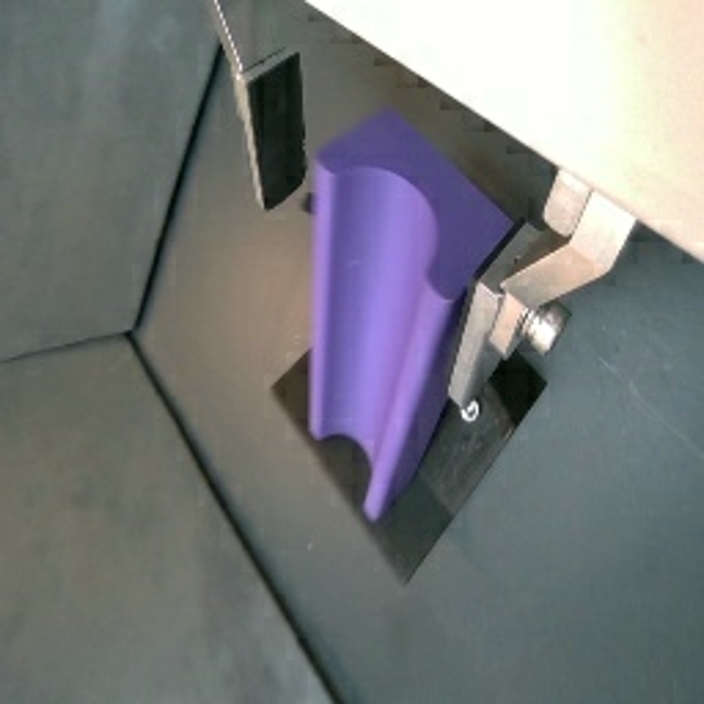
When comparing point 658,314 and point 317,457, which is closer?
point 658,314

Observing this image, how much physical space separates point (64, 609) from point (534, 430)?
35.9cm

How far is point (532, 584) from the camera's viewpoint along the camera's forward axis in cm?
23.2

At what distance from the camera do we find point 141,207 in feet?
1.189

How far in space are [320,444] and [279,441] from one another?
0.243 ft

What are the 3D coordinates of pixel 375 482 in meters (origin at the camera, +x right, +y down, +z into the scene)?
(0.015, 0.048, 0.212)

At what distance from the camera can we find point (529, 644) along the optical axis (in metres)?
0.235

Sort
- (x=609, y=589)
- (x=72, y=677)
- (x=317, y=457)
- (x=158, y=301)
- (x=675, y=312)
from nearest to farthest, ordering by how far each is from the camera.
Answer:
(x=675, y=312), (x=609, y=589), (x=317, y=457), (x=72, y=677), (x=158, y=301)

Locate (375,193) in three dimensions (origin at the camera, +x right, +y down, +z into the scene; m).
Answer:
(0.010, -0.040, 0.143)

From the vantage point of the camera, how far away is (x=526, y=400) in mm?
197

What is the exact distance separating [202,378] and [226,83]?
179mm

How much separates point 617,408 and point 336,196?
0.518 ft

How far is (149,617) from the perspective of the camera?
0.329 metres

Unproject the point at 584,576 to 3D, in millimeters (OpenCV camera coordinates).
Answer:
(123, 86, 217)

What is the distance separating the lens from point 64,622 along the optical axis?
0.330 m

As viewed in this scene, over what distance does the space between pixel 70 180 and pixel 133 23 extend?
4.39 inches

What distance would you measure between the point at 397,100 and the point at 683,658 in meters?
0.256

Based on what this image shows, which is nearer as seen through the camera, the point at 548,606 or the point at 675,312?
the point at 675,312

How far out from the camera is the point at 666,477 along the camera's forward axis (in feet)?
0.638

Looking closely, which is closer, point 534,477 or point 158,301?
point 534,477

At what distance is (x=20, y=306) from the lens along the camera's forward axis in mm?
394

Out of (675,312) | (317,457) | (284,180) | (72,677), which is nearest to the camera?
(284,180)

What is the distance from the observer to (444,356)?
14.5cm
